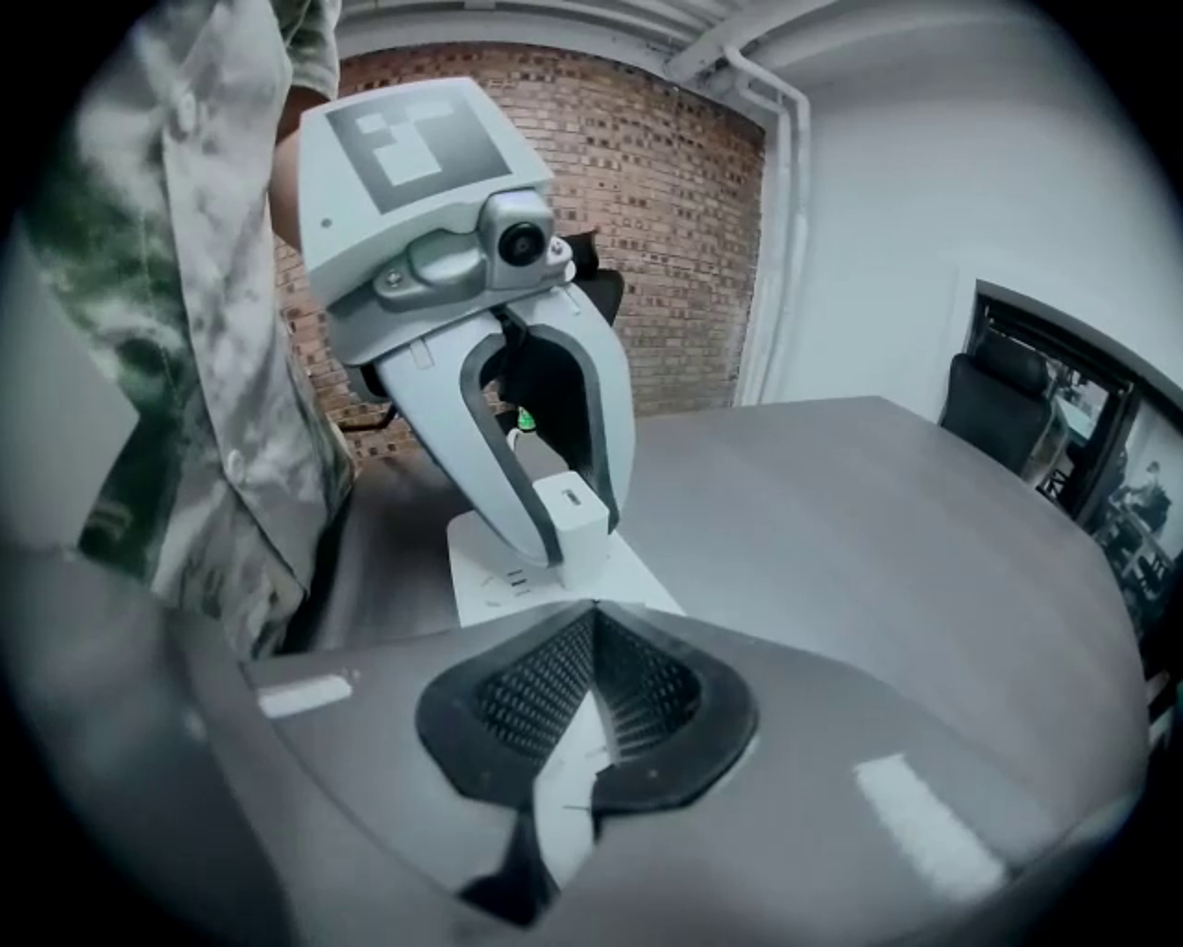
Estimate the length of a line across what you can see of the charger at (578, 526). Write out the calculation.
Real size: about 5.1 cm
Edges: (563, 472), (594, 579)
Apparent size = sqrt((594 - 563)^2 + (579 - 472)^2) = 111 px
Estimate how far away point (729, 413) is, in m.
0.367
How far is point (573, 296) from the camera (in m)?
0.123
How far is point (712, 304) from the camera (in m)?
1.490
